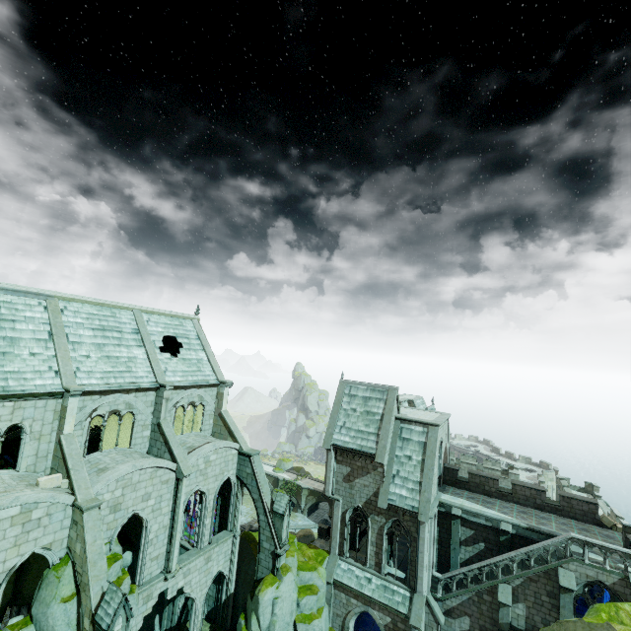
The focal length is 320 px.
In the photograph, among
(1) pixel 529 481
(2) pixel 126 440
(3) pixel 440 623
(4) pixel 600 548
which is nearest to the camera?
(4) pixel 600 548

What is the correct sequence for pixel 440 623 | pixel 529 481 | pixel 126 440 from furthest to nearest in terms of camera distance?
pixel 529 481 > pixel 126 440 > pixel 440 623

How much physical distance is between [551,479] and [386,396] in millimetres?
52856

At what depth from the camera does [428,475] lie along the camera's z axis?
23938 mm

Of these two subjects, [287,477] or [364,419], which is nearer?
[364,419]

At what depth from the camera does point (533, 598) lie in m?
19.9

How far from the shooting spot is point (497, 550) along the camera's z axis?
2320 centimetres

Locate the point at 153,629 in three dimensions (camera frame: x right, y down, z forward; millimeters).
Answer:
(-14297, 27682, 27812)

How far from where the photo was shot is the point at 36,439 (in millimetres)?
17234

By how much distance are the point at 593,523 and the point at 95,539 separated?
3257 cm

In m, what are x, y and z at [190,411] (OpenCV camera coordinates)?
(-11.70, 9.02, 29.61)

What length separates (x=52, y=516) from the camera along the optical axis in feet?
49.6

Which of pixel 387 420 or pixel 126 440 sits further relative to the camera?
pixel 126 440

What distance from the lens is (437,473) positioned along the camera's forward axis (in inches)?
1040

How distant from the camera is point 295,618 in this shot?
21.9 meters

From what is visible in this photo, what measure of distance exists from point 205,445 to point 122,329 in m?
10.8

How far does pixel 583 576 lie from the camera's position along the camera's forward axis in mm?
18781

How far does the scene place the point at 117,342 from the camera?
76.0 feet

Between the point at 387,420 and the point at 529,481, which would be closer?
the point at 387,420

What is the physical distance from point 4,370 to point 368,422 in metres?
24.1

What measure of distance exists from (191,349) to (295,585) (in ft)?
65.1

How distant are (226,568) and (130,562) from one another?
12.9 meters

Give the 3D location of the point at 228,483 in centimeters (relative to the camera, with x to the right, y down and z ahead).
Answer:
(-719, 1384, 2598)
